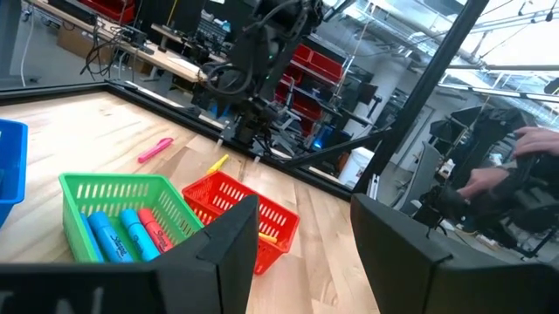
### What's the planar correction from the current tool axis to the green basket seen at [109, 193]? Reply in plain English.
To line the gripper up with the green basket seen at [109, 193] in its own frame, it should move 204 mm to the left and 88 mm down.

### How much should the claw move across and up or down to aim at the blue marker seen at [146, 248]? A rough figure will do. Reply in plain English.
The planar move that aligns the end effector with the blue marker seen at [146, 248] is 151 mm to the left and 131 mm down.

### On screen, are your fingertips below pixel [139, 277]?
No.

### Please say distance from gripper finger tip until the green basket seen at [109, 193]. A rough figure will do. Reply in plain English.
The green basket seen at [109, 193] is located 290 mm from the end effector's fingertips.

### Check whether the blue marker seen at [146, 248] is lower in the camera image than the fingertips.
Yes.

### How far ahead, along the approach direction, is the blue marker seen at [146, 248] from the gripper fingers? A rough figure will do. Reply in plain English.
The forward distance from the fingertips along the approach axis to the blue marker seen at [146, 248] is 146 mm.

